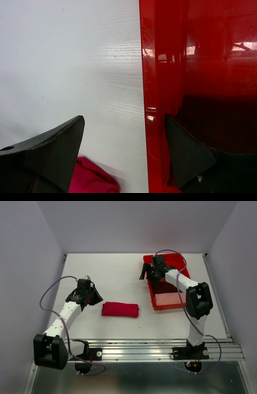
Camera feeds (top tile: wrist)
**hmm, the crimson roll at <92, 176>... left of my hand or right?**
left

